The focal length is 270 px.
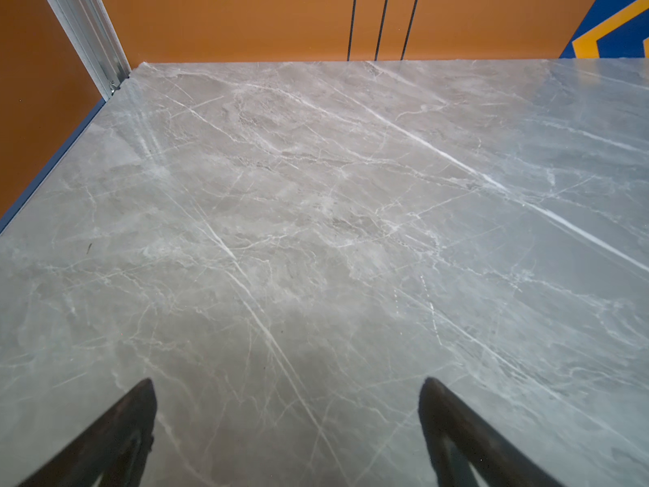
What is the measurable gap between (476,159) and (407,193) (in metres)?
0.079

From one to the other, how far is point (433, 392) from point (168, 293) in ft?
0.516

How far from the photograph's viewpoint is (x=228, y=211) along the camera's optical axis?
8.27 inches

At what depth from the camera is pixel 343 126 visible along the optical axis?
0.281 metres

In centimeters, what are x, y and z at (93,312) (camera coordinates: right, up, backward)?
(-14.8, -4.1, -15.8)

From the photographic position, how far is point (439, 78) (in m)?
0.340

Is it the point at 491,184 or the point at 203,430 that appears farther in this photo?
the point at 491,184

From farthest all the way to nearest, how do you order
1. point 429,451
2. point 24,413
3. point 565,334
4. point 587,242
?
point 587,242 > point 565,334 > point 24,413 > point 429,451

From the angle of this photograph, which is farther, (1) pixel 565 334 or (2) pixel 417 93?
(2) pixel 417 93

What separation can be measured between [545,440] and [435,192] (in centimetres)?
15.4

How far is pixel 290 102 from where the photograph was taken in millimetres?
303

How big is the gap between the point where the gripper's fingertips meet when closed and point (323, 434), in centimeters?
5.6

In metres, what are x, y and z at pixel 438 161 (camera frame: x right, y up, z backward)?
(0.099, 0.068, -0.254)

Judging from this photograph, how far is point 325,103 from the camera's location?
30.4 cm

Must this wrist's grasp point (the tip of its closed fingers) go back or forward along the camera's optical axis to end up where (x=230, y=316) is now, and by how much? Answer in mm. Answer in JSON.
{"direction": "forward", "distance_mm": 70}

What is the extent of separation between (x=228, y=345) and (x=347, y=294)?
3.05 inches

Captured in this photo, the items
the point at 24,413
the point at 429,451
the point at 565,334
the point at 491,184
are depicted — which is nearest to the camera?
the point at 429,451

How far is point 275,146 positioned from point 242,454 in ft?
0.734

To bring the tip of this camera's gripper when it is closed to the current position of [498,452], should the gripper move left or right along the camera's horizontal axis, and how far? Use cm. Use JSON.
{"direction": "right", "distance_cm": 5.3}

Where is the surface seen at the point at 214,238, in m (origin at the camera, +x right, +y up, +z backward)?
(-0.083, 0.003, -0.195)

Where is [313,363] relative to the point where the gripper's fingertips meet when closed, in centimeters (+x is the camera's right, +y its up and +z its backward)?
(0.5, -1.2, -5.9)

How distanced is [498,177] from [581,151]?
88mm

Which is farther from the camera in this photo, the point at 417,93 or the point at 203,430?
the point at 417,93

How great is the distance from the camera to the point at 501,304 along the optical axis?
18.0 centimetres

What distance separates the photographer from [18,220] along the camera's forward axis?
0.635 ft

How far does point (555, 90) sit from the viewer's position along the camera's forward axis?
0.329m

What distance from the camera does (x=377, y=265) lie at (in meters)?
0.191
